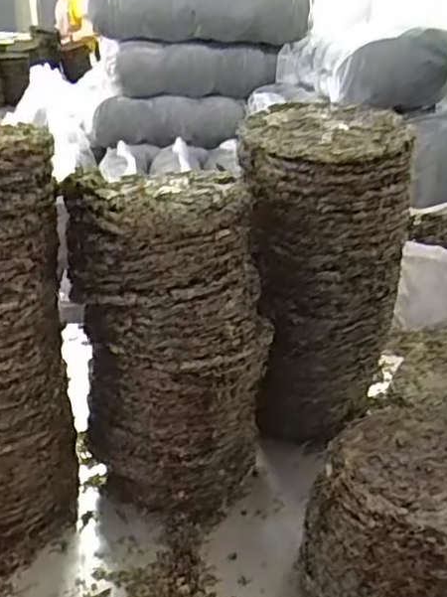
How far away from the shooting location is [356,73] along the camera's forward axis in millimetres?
2082

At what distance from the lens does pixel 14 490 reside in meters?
0.667

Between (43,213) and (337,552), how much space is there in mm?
434

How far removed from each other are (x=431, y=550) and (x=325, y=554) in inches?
4.99

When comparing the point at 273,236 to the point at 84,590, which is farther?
the point at 273,236

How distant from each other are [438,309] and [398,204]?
0.745 m

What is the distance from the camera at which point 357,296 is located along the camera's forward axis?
78.2cm

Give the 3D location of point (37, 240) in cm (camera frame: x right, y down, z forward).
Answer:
(-18.1, -5.5, 61.4)

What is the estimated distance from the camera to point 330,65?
2.169 m

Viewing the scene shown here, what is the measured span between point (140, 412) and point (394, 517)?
1.012ft

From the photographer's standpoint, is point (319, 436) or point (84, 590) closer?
point (84, 590)

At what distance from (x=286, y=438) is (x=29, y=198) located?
1.704 feet

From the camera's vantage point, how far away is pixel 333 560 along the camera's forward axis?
22.70 inches

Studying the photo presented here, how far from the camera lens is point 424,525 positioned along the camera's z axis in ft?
1.598

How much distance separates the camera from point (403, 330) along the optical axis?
1.399 metres

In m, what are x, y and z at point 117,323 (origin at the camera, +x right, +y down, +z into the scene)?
(-0.112, 0.027, 0.661)

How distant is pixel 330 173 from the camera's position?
0.708 meters

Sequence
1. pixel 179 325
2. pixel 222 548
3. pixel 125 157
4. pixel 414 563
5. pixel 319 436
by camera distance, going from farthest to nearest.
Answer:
1. pixel 125 157
2. pixel 319 436
3. pixel 222 548
4. pixel 179 325
5. pixel 414 563

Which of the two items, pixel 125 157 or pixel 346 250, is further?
pixel 125 157

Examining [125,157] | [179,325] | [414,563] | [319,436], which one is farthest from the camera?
[125,157]

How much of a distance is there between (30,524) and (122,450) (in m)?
0.136

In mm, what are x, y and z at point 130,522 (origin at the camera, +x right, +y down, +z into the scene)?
(-116, 279, 748)

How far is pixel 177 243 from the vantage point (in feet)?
2.064
